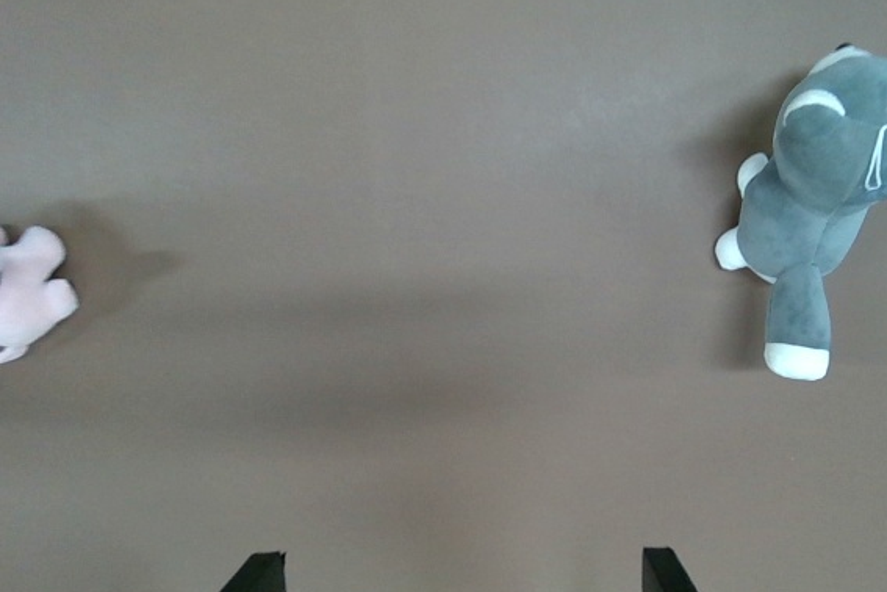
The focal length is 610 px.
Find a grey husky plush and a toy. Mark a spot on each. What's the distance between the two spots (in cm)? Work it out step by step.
Grey husky plush: at (861, 127), depth ≈ 43.2 cm
Toy: at (36, 303), depth ≈ 59.8 cm
Offset across the image ≈ 73.3 cm
Depth offset = 59.8 − 43.2 = 16.6 cm
Straight-line distance = √(offset across the image² + depth offset²) = √(73.3² + 16.6²) = 75.2 cm
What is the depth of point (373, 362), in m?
0.645
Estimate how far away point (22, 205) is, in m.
0.616
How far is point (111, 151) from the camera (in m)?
0.600
